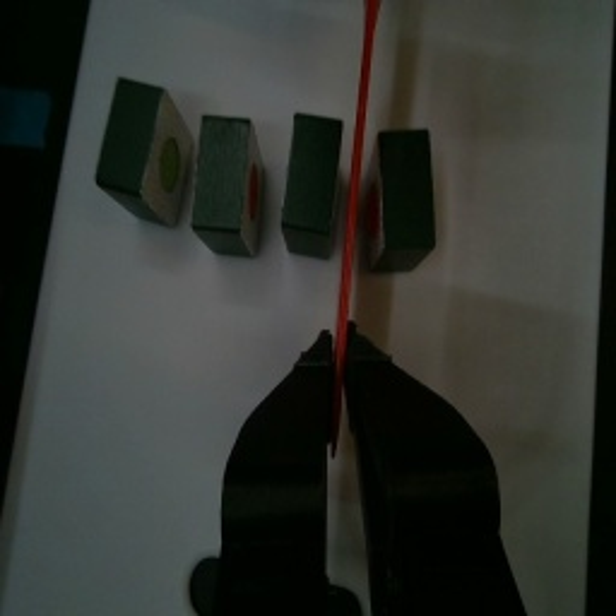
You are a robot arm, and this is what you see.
- the spot at (193, 499) distance from the white cutting board at (169, 398): 0.04 meters
- the white cutting board at (169, 398) z distance from camera: 0.18 meters
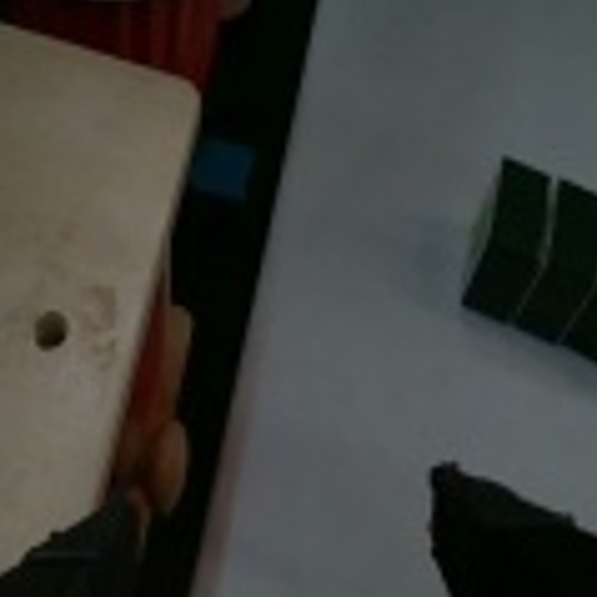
- the sushi roll at (589, 263) distance from the white cutting board at (353, 499): 0.11 meters
- the white cutting board at (353, 499) z distance from camera: 0.29 meters
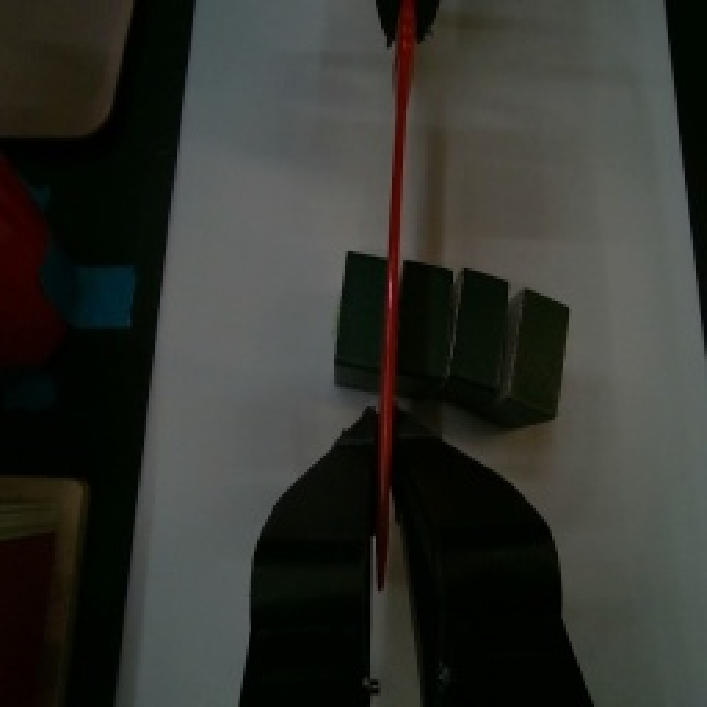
- the spot at (481, 354) distance from the white cutting board at (595, 167): 0.12 meters
- the spot at (191, 136) z distance from camera: 0.21 meters
